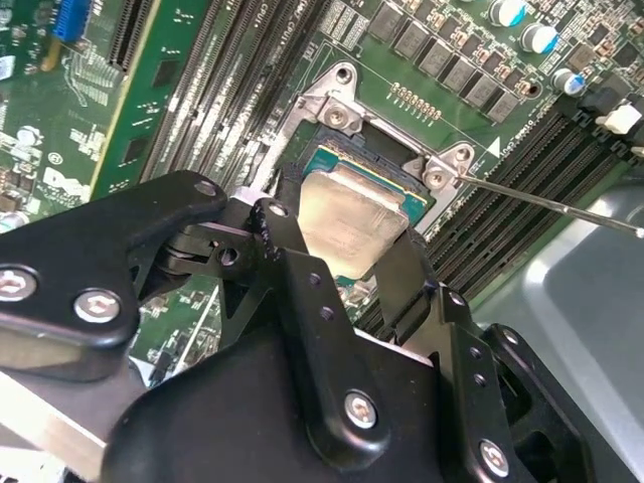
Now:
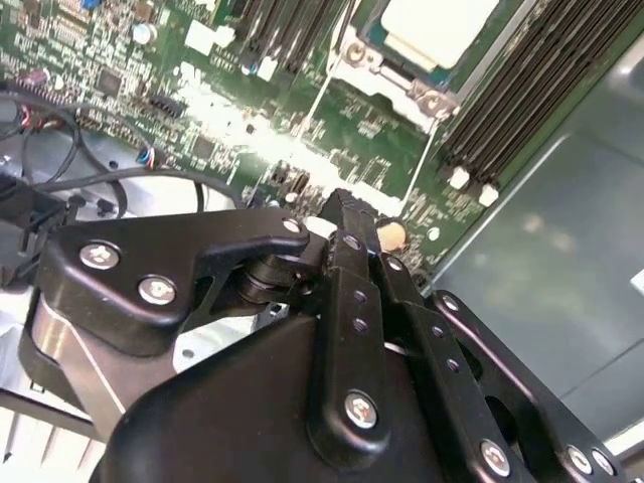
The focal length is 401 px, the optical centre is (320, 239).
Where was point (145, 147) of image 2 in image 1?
hidden
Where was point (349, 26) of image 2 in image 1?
hidden
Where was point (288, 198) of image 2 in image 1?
hidden
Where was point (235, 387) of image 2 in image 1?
on the gripper
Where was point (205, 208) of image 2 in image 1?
hidden
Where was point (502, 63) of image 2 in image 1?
hidden
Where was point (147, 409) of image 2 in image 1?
on the gripper
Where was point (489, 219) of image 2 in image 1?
hidden
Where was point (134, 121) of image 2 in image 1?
hidden
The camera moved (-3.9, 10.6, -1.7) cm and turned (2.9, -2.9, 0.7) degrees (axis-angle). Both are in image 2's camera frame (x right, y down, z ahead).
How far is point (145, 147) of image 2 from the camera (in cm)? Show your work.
Match in image 1: hidden, so can't triangulate
Depth: about 21.8 cm
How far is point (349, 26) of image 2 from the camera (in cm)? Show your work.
Match in image 1: hidden, so can't triangulate
Depth: about 19.3 cm
